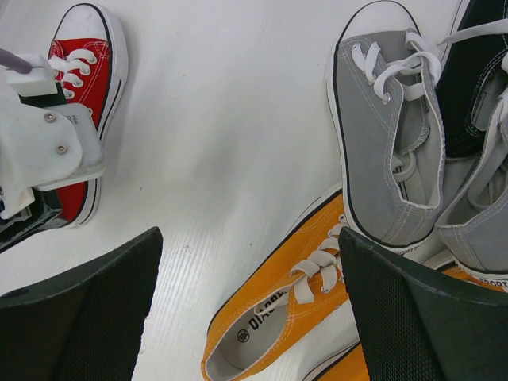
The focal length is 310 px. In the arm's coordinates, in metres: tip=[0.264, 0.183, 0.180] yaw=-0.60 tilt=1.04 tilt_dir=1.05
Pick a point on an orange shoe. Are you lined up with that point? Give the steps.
Orange shoe: at (297, 287)
Where the gripper would land if it went straight down: (274, 238)
Gap right in the picture ~ 0.022 m
Gap up in the picture ~ -0.038 m
Picture right, in the arm's axes = (cos(yaw), sin(yaw)) = (cos(-0.60), sin(-0.60)) = (0.825, -0.565)
Picture up, in the arm's axes = (-sin(yaw), cos(yaw)) = (0.565, 0.825)
Move = gap right * picture right + gap up * picture up = 0.022 * (0.825, -0.565) + (-0.038) * (0.565, 0.825) = (-0.003, -0.044) m
New position = tip + move = (0.264, 0.183) + (-0.003, -0.044) = (0.261, 0.139) m
Length of the move = sqrt((-0.003)**2 + (-0.044)**2) = 0.044 m
Lined up (within 0.02 m)? 0.044 >= 0.02, so no
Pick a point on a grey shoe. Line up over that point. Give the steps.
Grey shoe: at (383, 102)
Where the gripper would land if it went straight down: (274, 238)
Gap right in the picture ~ 0.092 m
Gap up in the picture ~ 0.099 m
Picture right, in the arm's axes = (cos(yaw), sin(yaw)) = (cos(-0.60), sin(-0.60)) = (0.825, -0.565)
Picture up, in the arm's axes = (-sin(yaw), cos(yaw)) = (0.565, 0.825)
Move = gap right * picture right + gap up * picture up = 0.092 * (0.825, -0.565) + 0.099 * (0.565, 0.825) = (0.132, 0.030) m
New position = tip + move = (0.264, 0.183) + (0.132, 0.030) = (0.396, 0.213) m
Length of the move = sqrt(0.132**2 + 0.030**2) = 0.135 m
Lined up already (within 0.02 m)? 0.135 >= 0.02, so no
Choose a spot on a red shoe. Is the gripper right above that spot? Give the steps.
Red shoe: at (89, 59)
Where the gripper would land if it went straight down: (274, 238)
Gap right in the picture ~ -0.188 m
Gap up in the picture ~ 0.189 m
Picture right, in the arm's axes = (cos(yaw), sin(yaw)) = (cos(-0.60), sin(-0.60)) = (0.825, -0.565)
Picture up, in the arm's axes = (-sin(yaw), cos(yaw)) = (0.565, 0.825)
Move = gap right * picture right + gap up * picture up = -0.188 * (0.825, -0.565) + 0.189 * (0.565, 0.825) = (-0.048, 0.262) m
New position = tip + move = (0.264, 0.183) + (-0.048, 0.262) = (0.216, 0.445) m
Length of the move = sqrt((-0.048)**2 + 0.262**2) = 0.266 m
Lined up (within 0.02 m)? 0.266 >= 0.02, so no
